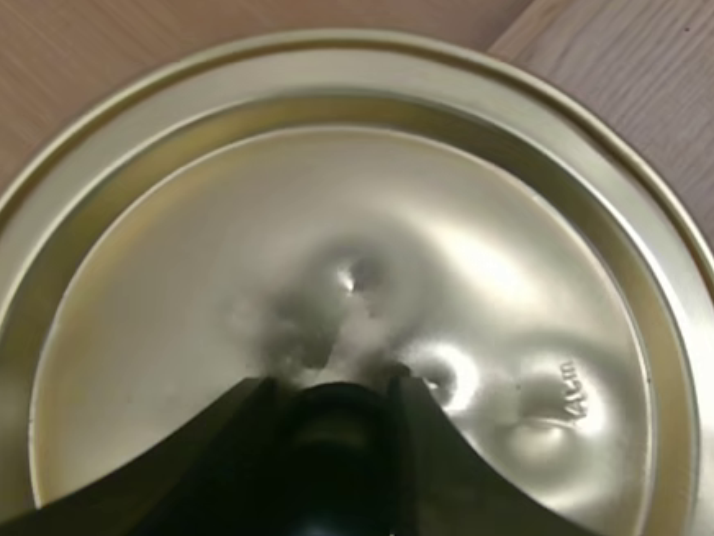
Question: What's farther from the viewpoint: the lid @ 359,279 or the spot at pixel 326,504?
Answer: The lid @ 359,279

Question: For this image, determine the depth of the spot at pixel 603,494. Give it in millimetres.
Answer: ~141 mm

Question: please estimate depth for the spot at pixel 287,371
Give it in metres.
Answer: ~0.141 m

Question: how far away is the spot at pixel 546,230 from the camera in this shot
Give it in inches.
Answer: ~5.3 in

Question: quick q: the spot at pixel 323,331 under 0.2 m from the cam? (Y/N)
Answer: Y

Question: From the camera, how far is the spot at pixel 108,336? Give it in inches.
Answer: ~5.5 in

